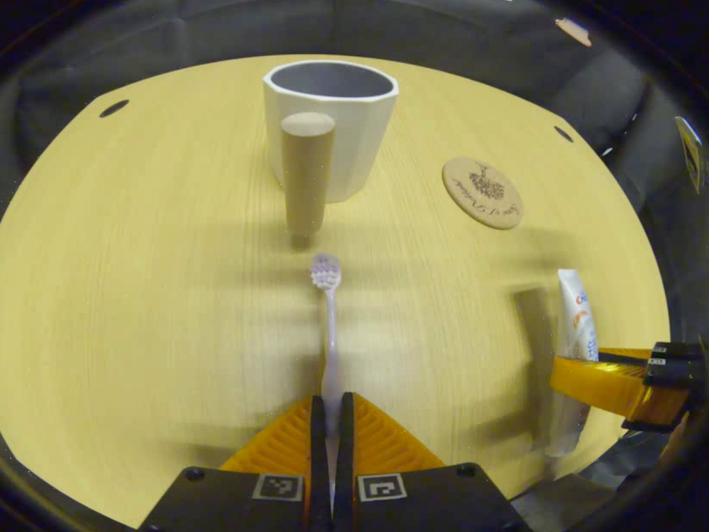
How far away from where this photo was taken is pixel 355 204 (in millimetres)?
210

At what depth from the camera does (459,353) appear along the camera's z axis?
0.174 m

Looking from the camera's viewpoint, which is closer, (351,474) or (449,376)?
(351,474)

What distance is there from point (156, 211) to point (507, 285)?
0.298 metres

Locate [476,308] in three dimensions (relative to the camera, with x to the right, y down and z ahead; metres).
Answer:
(0.093, 0.034, 0.191)

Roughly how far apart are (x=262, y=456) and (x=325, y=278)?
0.119 m

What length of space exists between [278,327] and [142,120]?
35.8 cm

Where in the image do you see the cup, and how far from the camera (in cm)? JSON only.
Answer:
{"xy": [344, 128], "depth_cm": 13.7}

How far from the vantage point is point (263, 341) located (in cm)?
15.4

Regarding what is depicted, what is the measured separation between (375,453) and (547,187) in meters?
0.371

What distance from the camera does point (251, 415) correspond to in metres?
0.132

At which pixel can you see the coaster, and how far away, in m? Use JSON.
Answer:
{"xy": [483, 192], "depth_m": 0.245}

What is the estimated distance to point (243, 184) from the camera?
0.201m

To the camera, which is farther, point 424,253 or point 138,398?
point 424,253

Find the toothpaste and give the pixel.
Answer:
[572, 314]

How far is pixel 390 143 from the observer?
250 mm

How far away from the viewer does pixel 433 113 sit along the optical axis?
0.297 meters

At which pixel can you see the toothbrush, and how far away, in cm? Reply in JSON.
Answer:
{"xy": [329, 329], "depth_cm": 15.8}

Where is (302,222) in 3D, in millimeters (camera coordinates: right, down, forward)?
(-28, -28, 147)

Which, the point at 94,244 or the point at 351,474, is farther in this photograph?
the point at 94,244

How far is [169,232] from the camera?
0.173m
